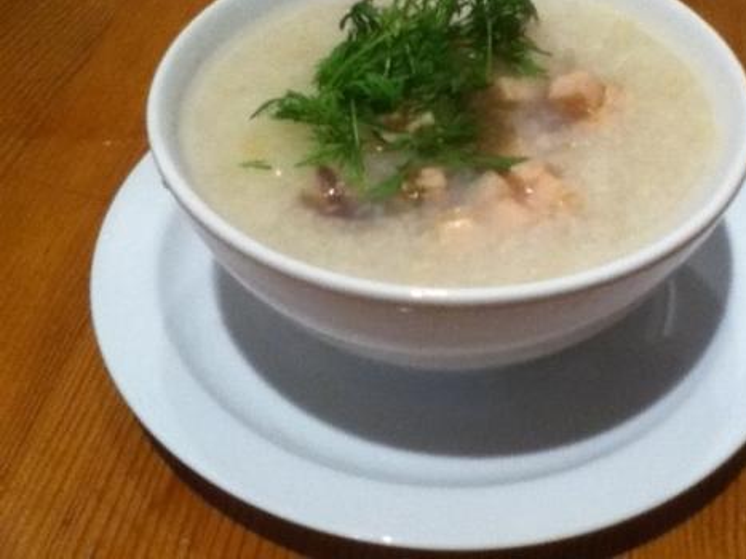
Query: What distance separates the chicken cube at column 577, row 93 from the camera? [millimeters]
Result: Maybe 509mm.
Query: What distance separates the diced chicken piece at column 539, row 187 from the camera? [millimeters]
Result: Maybe 476mm.
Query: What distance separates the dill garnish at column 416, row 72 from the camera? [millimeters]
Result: Maybe 495mm.
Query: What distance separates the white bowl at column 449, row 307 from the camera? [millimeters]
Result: Maybe 422mm.
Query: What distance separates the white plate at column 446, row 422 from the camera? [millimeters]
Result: Maybe 478mm.
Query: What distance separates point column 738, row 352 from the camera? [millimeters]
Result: Maybe 484mm.
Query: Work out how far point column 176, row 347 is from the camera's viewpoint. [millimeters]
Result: Depth: 486mm.
